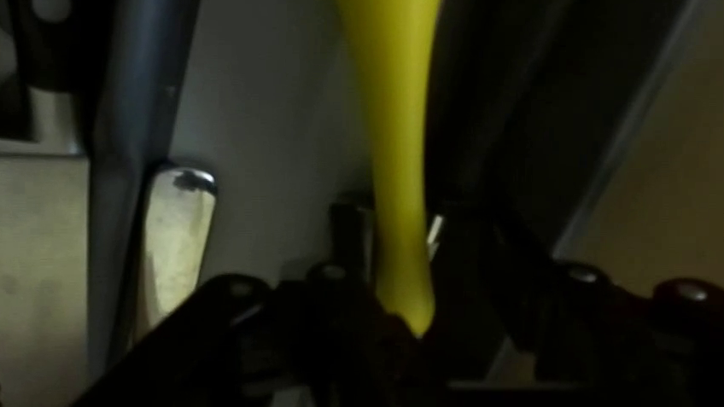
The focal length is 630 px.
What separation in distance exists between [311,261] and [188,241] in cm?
4.0

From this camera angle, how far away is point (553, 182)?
16.9 cm

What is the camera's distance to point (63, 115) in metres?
0.13

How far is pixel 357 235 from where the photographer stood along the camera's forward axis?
145 millimetres

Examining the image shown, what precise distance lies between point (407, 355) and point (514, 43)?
92mm

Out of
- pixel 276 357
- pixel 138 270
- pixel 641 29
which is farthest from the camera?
pixel 138 270

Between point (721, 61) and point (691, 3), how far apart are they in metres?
0.02

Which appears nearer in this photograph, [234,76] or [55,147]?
[55,147]

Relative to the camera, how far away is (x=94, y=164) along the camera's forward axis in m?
0.14

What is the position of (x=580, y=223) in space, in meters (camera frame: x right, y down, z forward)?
(0.057, 0.005, 0.171)

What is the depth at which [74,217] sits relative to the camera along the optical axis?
149 millimetres

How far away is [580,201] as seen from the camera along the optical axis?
167 millimetres

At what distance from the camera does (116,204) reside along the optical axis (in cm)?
15.5

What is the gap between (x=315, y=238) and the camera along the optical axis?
0.623 ft

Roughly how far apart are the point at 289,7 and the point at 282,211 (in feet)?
0.20

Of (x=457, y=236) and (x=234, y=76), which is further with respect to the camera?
(x=457, y=236)

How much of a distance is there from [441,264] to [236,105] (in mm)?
77

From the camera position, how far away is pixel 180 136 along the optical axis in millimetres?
162

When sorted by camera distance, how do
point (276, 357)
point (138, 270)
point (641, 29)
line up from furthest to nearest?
point (138, 270)
point (641, 29)
point (276, 357)

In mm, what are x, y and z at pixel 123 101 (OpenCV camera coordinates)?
(-52, -22, 132)

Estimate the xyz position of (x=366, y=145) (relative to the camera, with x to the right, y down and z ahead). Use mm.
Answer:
(1, -17, 178)

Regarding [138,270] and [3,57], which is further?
[138,270]

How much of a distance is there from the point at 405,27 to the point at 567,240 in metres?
0.07
